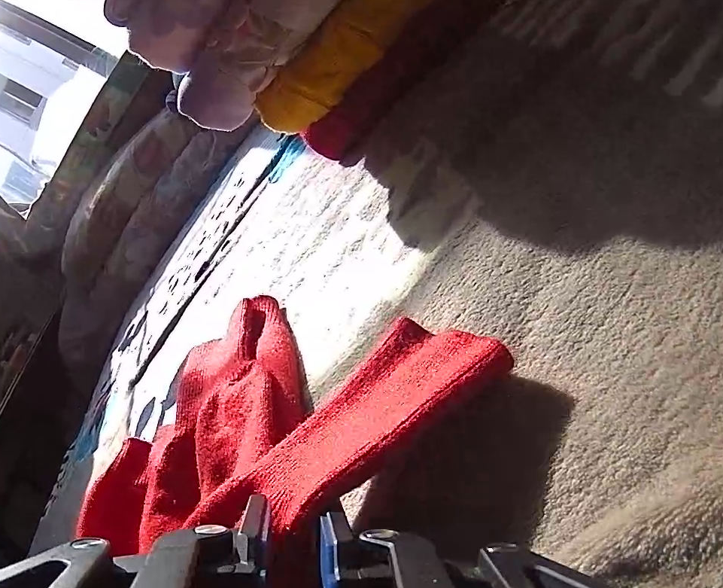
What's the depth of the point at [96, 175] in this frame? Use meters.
Approximately 1.606 m.

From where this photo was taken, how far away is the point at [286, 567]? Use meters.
About 0.130 m from the camera.

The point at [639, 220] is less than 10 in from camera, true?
yes

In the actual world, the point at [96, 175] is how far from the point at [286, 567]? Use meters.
Just about 1.742 m.

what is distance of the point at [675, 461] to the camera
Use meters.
That's 0.105 m.

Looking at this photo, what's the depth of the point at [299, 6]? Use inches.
About 13.1 in from the camera.

